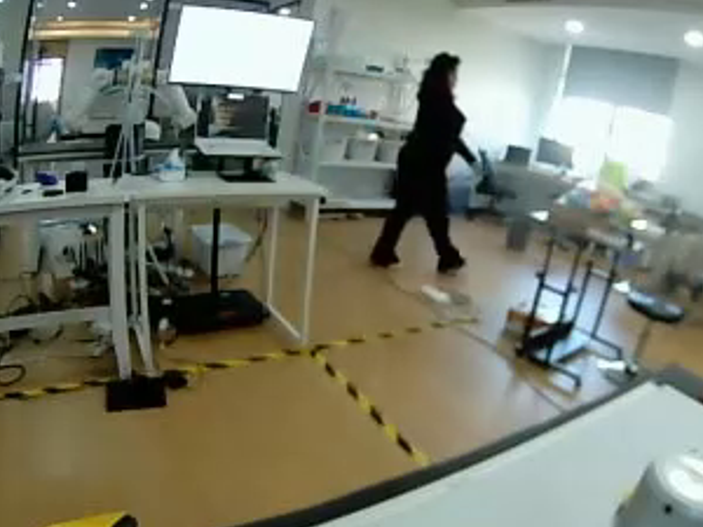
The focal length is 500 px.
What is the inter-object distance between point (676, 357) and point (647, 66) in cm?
330.5

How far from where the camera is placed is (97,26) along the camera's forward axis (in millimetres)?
4531

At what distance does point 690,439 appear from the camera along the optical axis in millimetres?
503

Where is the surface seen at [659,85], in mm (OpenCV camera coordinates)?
(3030, -1918, 4122)

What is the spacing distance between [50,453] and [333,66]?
3.953 metres

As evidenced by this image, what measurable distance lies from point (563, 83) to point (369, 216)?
2738 millimetres

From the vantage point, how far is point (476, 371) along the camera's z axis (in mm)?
2249

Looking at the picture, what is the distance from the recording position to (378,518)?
373 mm

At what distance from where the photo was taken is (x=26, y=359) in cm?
182.7

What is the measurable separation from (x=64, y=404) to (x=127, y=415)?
28.5cm

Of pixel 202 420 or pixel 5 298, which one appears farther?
pixel 5 298

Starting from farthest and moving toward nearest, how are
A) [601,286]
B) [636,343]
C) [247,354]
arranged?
[601,286] → [636,343] → [247,354]

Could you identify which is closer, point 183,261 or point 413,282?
point 183,261

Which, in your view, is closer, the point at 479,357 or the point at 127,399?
the point at 127,399

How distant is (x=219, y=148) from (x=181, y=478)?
1326mm

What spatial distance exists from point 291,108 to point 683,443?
491.8cm

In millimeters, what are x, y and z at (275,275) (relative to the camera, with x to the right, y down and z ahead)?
(-489, 70, 3160)

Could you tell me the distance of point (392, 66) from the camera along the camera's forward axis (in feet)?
16.196

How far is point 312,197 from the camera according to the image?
196.0cm

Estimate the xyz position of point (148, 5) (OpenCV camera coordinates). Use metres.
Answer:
(-2.352, -2.876, 4.690)

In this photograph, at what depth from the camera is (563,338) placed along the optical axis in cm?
260.1

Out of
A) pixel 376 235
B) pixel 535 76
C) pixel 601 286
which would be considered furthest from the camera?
pixel 535 76

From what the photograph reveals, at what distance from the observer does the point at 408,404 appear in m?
1.931
